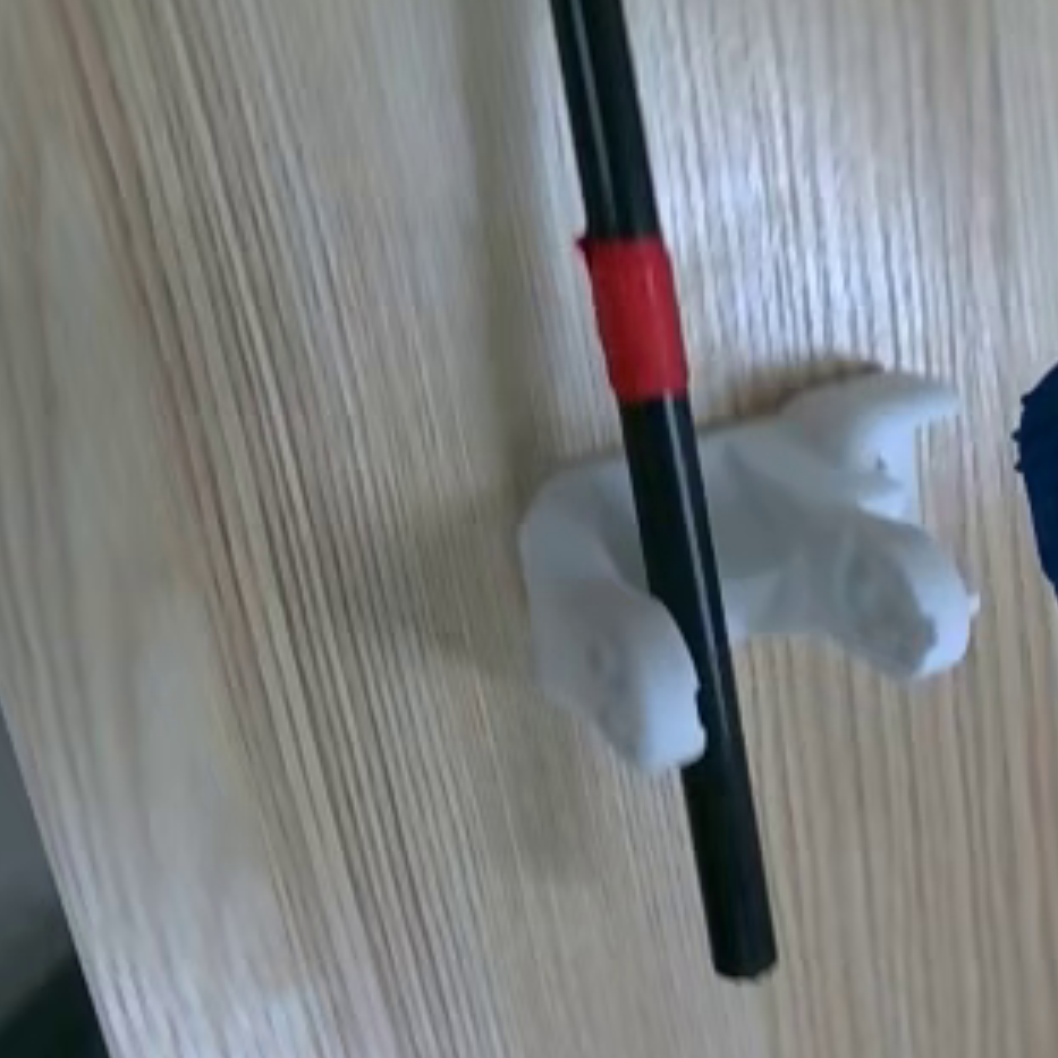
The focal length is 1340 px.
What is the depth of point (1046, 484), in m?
0.106
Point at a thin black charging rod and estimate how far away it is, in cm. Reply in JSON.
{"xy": [593, 93], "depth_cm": 20.5}
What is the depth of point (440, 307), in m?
0.227
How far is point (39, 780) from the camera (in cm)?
21.5
